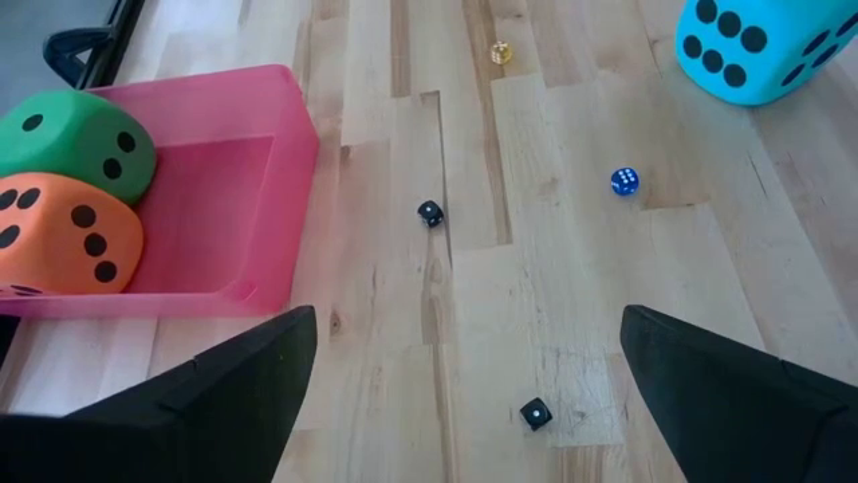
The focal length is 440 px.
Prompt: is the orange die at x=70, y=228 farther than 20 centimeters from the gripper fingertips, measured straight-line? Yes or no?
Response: yes

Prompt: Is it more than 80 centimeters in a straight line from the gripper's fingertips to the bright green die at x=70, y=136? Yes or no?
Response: no

